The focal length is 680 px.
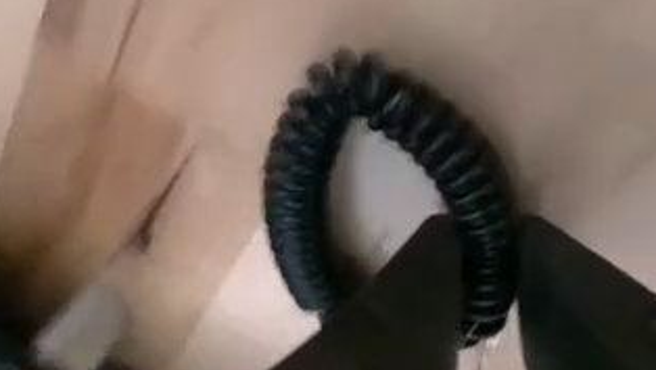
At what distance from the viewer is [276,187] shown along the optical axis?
0.106m

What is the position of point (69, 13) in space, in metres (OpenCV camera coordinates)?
(-0.038, -0.026, 0.106)

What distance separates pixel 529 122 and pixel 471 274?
24mm

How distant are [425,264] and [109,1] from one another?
0.060 meters

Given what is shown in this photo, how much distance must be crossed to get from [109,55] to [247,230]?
36 mm

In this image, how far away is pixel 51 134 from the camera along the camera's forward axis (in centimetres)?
12.1

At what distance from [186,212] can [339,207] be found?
0.029 meters

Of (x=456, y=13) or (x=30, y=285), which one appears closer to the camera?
(x=456, y=13)

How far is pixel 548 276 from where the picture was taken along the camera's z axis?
0.265ft

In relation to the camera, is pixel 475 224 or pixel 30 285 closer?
pixel 475 224

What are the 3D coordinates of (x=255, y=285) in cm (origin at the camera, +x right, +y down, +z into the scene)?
(-1.2, 1.8, 12.5)

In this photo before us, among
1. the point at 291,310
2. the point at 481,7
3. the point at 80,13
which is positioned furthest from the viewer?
the point at 291,310

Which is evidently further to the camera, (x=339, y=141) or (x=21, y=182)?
(x=21, y=182)

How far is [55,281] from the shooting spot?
14.3 centimetres

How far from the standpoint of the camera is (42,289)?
146 mm

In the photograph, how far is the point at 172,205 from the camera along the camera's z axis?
4.81 inches

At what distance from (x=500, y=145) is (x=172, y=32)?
51 mm

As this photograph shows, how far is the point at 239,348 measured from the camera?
13.7 cm

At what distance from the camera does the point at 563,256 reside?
3.32 inches

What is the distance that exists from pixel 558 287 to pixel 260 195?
0.054 metres

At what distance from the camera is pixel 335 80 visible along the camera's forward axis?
9.6cm

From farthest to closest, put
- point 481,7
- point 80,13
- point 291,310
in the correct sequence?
1. point 291,310
2. point 80,13
3. point 481,7

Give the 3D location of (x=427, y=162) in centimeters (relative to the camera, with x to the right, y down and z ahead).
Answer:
(1.4, -0.3, 9.3)
